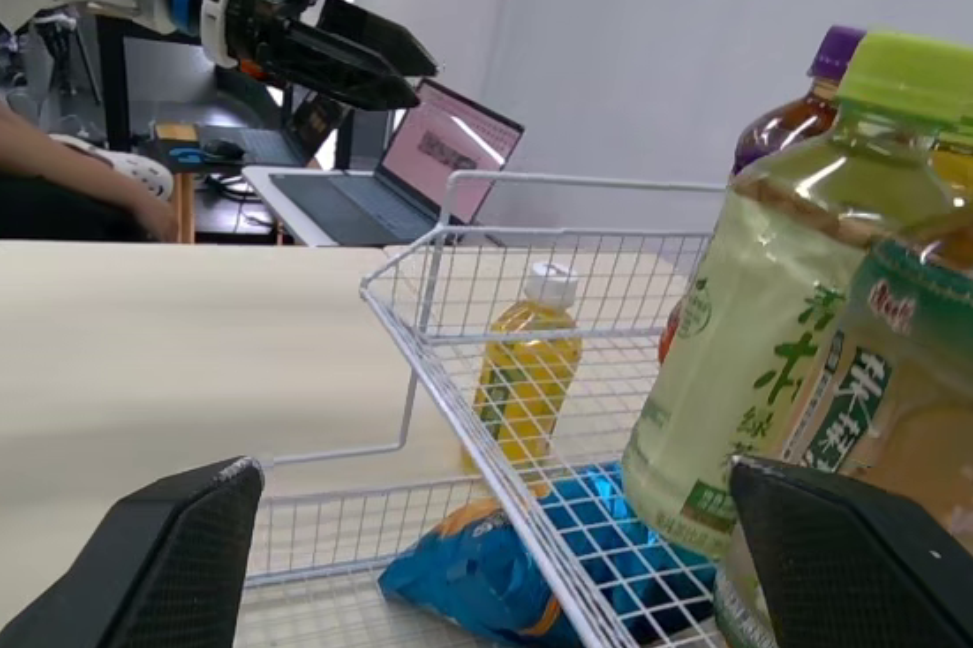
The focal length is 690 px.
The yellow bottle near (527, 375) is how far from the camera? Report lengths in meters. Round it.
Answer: approx. 0.40m
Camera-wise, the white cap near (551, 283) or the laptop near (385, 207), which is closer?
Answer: the white cap
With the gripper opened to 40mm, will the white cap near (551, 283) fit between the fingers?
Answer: yes
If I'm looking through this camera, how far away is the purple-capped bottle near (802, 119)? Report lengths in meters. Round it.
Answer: approx. 0.25m
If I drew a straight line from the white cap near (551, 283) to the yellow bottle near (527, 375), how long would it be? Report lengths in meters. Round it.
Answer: approx. 0.05m
